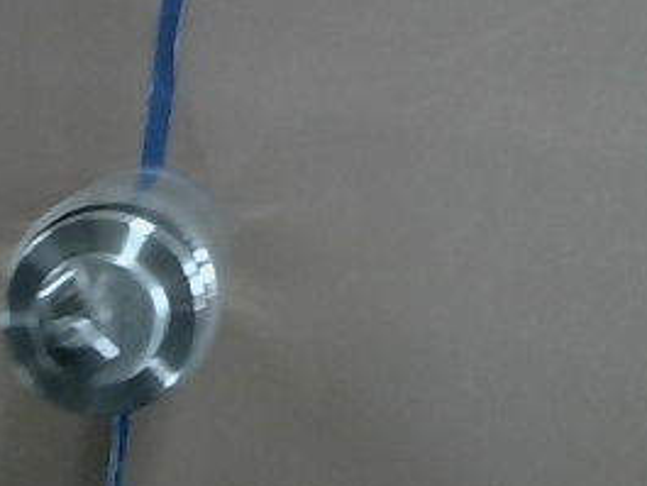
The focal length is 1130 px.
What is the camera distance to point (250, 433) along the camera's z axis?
46.0 centimetres

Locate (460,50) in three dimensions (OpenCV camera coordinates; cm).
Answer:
(5.3, -7.5, 44.5)

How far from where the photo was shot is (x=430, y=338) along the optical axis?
46.1cm

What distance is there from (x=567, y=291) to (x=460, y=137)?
7.4 cm

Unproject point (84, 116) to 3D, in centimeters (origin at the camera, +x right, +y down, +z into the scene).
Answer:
(-9.4, -5.0, 43.5)

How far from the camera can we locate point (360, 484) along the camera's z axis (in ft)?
1.53

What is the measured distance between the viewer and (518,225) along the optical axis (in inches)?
17.99

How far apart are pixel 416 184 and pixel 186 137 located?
92 mm

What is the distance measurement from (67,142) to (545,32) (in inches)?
7.55

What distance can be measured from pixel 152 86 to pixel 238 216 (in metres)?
0.06

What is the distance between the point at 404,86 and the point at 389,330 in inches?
3.80

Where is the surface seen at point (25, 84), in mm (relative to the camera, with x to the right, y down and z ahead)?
(-117, -62, 431)

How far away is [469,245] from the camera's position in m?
0.46

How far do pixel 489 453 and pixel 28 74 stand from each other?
0.24 meters

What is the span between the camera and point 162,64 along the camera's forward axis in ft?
1.43

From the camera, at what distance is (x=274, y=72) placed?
1.442 ft

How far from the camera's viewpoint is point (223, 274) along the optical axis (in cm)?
45.0

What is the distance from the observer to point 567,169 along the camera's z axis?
0.46 metres
